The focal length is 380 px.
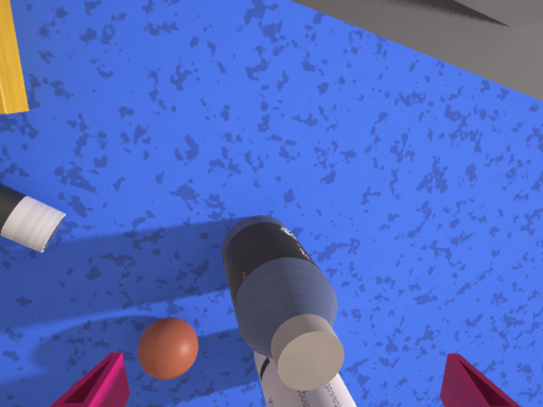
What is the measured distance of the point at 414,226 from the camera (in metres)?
0.296

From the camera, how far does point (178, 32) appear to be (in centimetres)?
22.1

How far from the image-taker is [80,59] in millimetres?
213

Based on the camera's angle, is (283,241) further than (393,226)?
No

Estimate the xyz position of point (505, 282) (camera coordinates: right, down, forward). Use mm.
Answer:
(208, 70, 335)

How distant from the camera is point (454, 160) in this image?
0.942ft

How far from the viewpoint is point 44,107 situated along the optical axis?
21.6 centimetres

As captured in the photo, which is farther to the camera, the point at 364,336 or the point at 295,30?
the point at 364,336

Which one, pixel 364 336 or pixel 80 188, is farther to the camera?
pixel 364 336

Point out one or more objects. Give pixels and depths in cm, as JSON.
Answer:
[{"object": "ball", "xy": [168, 348], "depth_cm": 23.8}, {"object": "battery", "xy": [28, 219], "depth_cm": 20.9}, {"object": "bottle", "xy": [282, 302], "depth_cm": 17.5}]

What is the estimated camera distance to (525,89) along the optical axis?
1107 mm

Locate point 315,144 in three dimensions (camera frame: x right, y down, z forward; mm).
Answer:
(30, -41, 259)

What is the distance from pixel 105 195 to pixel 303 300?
0.473ft

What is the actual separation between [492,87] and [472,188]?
76mm

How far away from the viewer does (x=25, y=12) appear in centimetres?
20.2

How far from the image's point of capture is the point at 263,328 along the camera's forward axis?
0.175 m

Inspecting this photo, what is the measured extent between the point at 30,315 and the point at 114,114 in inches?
5.70

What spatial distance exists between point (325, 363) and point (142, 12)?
209 millimetres
